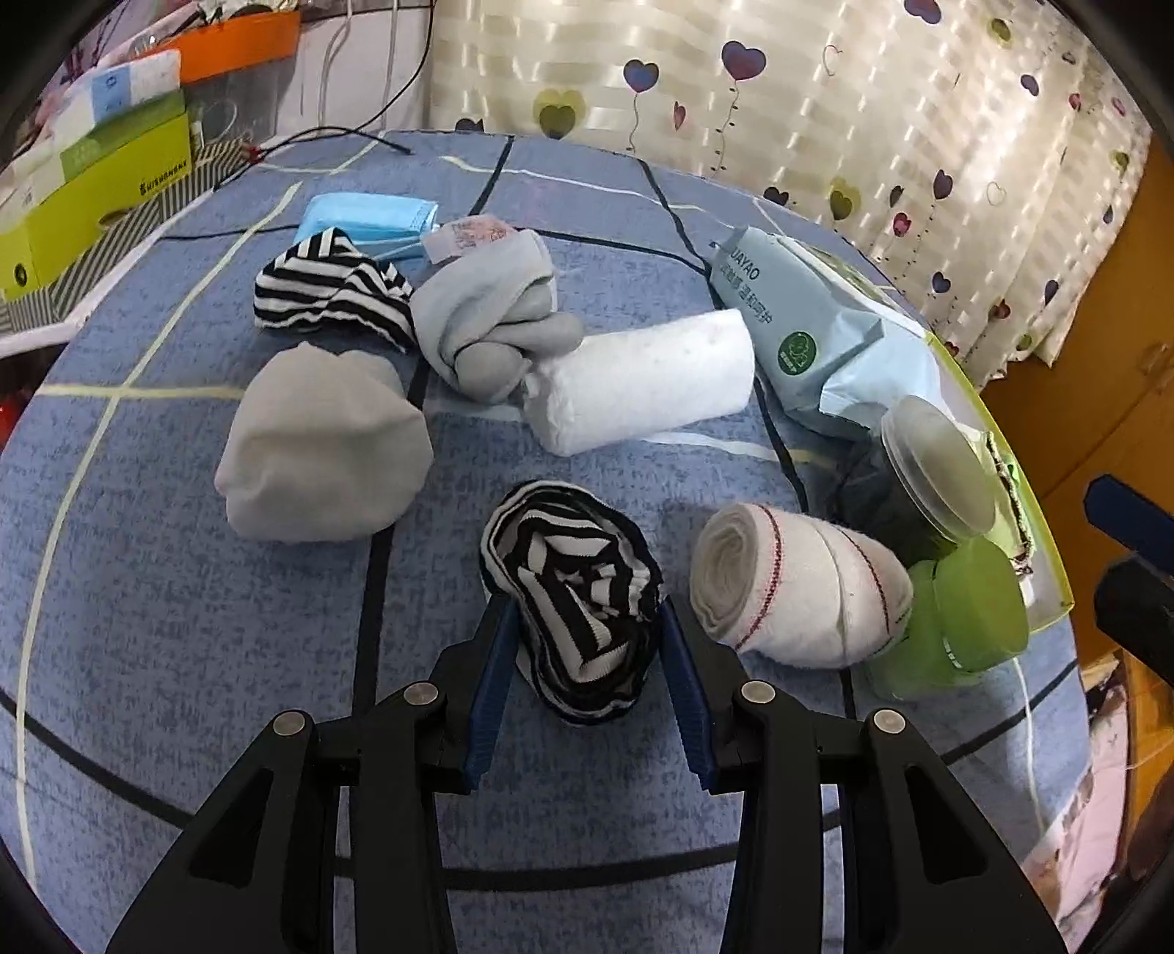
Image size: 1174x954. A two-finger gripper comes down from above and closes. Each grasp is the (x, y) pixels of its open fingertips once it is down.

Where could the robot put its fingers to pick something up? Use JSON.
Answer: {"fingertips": [[232, 583], [416, 366]]}

